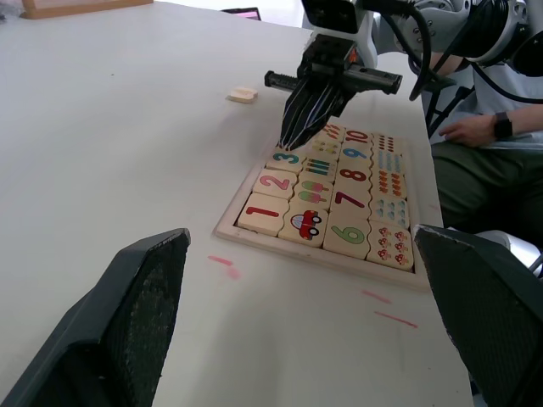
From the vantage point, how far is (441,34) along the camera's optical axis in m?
0.31

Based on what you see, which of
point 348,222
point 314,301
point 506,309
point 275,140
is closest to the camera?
point 506,309

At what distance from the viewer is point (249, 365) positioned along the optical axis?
0.487 feet

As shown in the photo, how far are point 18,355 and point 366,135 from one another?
31.2 centimetres

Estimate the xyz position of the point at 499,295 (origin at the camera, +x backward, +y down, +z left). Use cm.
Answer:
(-6.6, 1.9, -4.5)

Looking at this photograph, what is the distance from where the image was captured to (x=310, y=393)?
0.466 feet

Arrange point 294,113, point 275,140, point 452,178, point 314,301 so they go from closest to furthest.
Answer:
point 314,301 → point 294,113 → point 275,140 → point 452,178

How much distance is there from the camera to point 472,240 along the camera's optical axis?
0.08 m

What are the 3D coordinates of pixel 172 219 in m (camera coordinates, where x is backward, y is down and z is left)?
(-0.215, 0.011, 0.063)

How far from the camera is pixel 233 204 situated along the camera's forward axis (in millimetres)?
231

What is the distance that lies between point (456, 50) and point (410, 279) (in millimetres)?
257

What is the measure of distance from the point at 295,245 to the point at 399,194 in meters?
0.10

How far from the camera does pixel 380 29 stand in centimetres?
30.7

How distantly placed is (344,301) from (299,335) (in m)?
0.03

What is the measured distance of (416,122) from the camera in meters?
0.39

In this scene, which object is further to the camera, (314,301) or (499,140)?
(499,140)

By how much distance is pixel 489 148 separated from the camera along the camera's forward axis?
3.054ft

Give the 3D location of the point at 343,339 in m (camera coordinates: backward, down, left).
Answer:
(-0.163, 0.067, -0.035)

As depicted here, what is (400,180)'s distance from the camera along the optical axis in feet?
0.91

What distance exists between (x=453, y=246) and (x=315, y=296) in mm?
108

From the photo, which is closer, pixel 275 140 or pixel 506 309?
pixel 506 309

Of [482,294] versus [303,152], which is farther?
[303,152]
